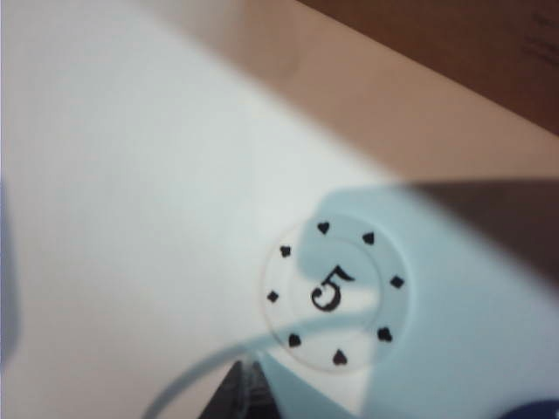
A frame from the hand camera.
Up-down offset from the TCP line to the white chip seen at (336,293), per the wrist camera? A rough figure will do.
up by 1 centimeter
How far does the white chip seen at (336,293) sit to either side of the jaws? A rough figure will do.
right by 2 centimeters
